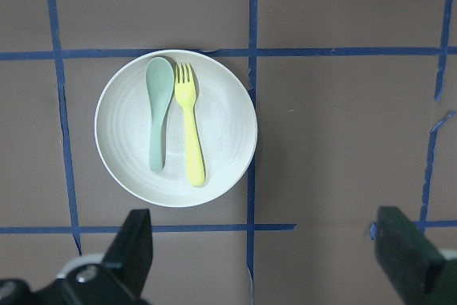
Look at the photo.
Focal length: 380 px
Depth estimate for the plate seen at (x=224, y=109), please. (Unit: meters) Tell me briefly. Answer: It's 0.474 meters away.
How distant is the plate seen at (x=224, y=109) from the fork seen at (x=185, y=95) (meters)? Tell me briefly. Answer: 0.054 meters
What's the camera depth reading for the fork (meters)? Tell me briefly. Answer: Close to 0.454 meters.
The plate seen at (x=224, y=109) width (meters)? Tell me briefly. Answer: The plate seen at (x=224, y=109): about 0.196 meters.
